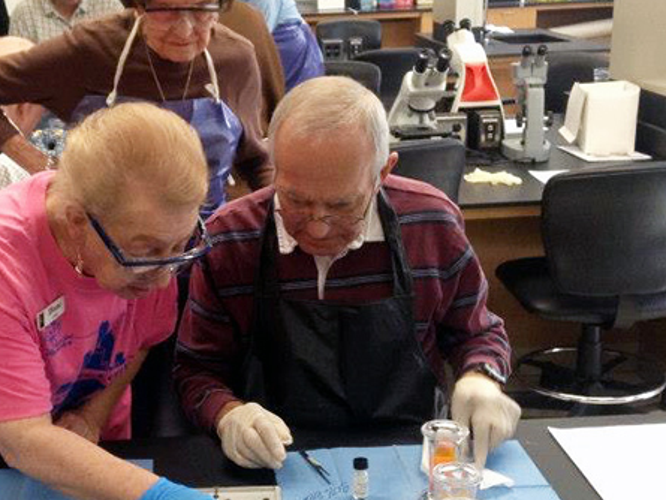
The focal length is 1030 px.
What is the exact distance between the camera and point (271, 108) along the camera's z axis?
2790mm

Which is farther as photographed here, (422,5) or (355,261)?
(422,5)

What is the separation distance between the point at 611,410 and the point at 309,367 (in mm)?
1852

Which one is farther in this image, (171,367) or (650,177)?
(650,177)

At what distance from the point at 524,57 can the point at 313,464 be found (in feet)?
8.41

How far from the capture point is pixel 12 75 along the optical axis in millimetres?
2387

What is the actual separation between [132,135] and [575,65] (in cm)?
392

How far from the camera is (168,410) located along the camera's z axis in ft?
6.35

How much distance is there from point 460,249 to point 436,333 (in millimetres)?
166

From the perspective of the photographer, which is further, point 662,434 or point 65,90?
point 65,90

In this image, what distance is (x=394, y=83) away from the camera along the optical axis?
5.13 metres

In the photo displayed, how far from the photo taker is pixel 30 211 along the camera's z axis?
142 centimetres

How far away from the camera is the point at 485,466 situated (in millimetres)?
1506

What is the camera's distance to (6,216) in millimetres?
1408

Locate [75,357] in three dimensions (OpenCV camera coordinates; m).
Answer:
(-0.39, 0.16, 1.53)

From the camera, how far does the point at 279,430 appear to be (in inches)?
57.7

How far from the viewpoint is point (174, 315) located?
1.68 meters

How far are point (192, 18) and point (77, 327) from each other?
3.05 feet

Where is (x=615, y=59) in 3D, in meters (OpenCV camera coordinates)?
(1.02, -0.69, 3.91)

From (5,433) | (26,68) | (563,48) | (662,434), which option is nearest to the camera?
(5,433)

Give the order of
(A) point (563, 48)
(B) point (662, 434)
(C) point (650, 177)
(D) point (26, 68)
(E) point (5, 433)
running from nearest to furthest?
(E) point (5, 433)
(B) point (662, 434)
(D) point (26, 68)
(C) point (650, 177)
(A) point (563, 48)

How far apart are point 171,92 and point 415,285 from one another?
87cm

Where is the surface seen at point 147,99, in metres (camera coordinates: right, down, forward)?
(-0.43, -0.35, 2.35)
